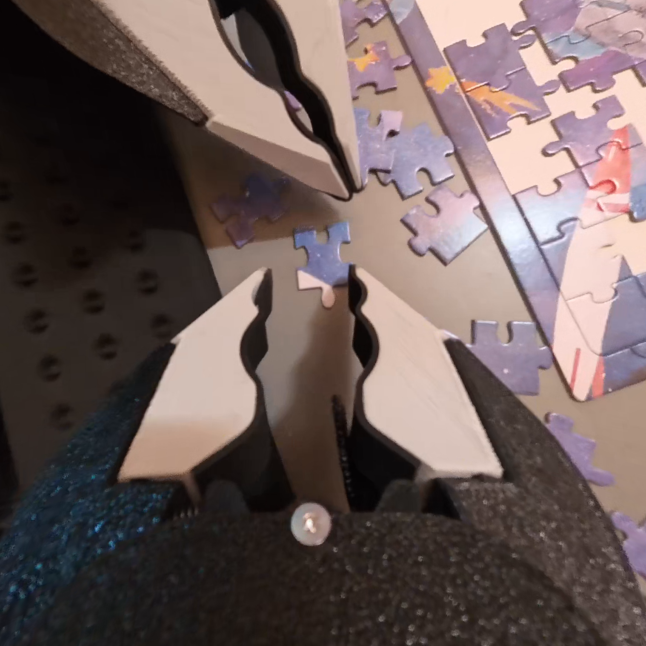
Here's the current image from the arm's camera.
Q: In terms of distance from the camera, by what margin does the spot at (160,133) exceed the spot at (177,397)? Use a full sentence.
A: Relative to the camera, the spot at (160,133) is deeper than the spot at (177,397) by 92 mm.
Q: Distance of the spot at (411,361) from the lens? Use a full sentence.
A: In this image, the depth of the spot at (411,361) is roughly 87 mm.
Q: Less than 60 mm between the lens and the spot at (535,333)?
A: No.
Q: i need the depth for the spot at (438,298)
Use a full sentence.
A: Seen from the camera, the spot at (438,298) lies at a depth of 159 mm.
